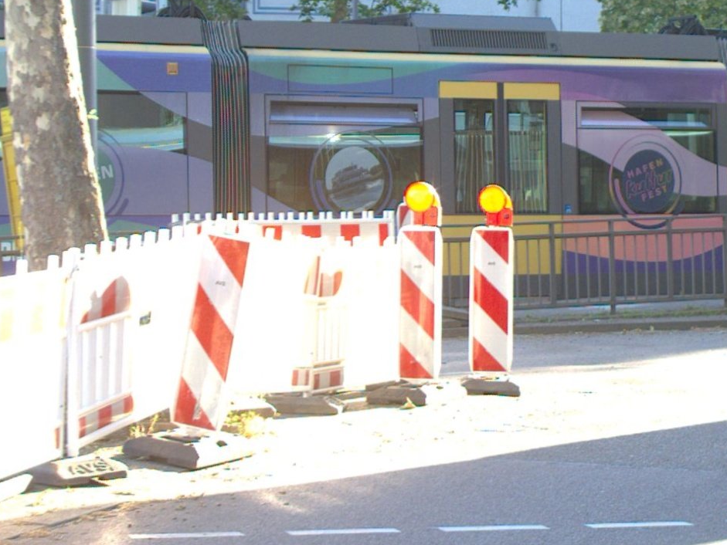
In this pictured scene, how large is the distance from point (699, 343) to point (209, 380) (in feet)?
38.3

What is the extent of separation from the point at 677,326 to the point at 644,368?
4112 mm

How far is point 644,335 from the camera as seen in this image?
84.2 ft

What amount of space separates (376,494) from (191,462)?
104 centimetres

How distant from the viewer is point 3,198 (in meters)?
26.1

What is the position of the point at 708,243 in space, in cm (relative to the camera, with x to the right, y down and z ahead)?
(391, -33, 3006)

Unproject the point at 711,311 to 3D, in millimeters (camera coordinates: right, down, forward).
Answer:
(3544, 395, 26938)

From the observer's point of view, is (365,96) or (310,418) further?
(365,96)

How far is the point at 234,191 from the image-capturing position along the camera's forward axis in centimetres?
2411

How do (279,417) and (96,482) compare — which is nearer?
(96,482)

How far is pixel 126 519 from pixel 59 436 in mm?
744

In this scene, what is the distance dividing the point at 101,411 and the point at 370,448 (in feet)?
8.50

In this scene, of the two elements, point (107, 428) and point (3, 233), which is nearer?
point (107, 428)

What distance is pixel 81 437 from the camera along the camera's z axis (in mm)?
12789

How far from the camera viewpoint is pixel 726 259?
30.2 meters

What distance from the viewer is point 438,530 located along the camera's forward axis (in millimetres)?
11784

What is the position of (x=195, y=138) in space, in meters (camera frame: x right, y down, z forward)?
(-1.73, -1.37, 27.17)

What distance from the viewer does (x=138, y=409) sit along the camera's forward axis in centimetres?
1347

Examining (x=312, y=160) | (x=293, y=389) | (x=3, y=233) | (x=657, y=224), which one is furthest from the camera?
(x=657, y=224)

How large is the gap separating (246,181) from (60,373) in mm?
15162

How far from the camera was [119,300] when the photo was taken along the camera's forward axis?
13.2 m

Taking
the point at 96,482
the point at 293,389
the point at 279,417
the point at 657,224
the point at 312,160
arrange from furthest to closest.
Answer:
1. the point at 657,224
2. the point at 312,160
3. the point at 293,389
4. the point at 279,417
5. the point at 96,482

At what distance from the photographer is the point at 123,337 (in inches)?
522
